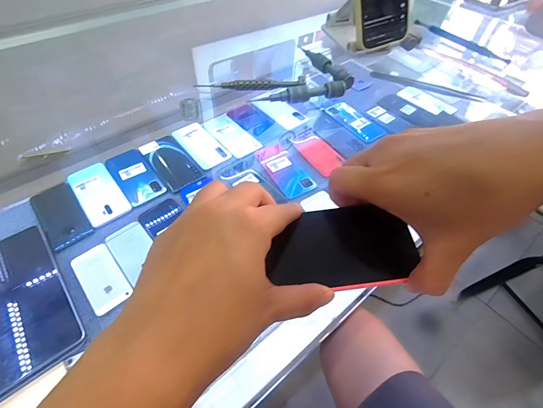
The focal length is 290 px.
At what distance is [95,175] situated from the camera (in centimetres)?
60.8

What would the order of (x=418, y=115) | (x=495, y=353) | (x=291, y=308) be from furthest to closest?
1. (x=495, y=353)
2. (x=418, y=115)
3. (x=291, y=308)

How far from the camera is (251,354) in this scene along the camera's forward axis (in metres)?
0.421

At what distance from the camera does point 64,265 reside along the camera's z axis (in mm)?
485

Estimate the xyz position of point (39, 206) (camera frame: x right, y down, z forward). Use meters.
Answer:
(-0.450, 0.005, 0.561)

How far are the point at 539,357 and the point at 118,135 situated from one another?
1523 mm

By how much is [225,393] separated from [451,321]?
101.1cm

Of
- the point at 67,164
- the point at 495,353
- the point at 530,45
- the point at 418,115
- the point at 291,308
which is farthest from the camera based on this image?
the point at 495,353

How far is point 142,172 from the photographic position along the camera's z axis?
24.48 inches

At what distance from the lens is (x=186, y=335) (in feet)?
0.378

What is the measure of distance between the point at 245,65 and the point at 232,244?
185.2cm

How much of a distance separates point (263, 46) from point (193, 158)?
1338 mm

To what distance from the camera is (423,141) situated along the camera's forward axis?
163 millimetres

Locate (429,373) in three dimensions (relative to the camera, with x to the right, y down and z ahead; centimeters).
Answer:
(56.4, 60.4, 102.7)

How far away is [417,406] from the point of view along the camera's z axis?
45.9cm

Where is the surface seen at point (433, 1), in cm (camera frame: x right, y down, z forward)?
(41.1, -51.5, 73.4)

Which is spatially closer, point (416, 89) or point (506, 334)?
point (416, 89)

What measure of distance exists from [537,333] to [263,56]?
1836 millimetres

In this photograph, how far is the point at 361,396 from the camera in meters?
0.523

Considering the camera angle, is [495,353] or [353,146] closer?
[353,146]

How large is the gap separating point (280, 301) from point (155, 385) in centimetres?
7.1

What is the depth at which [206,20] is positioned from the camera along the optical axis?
140.8 centimetres

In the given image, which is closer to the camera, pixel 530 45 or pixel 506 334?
pixel 530 45
